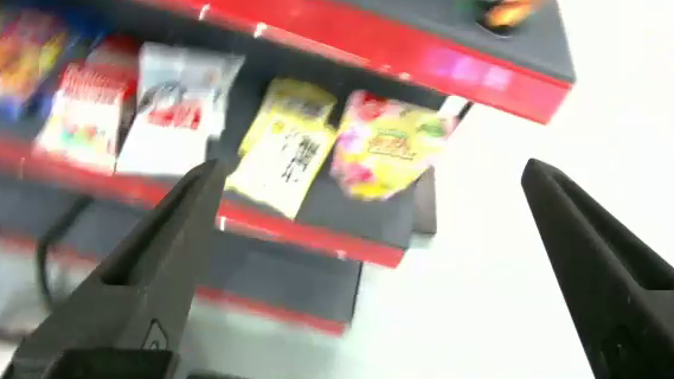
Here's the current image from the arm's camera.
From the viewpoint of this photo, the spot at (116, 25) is 75.7 centimetres away.
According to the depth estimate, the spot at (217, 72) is 70.5 centimetres from the camera.
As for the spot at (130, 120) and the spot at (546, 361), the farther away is the spot at (546, 361).
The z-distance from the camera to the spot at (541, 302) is 131.9 centimetres.
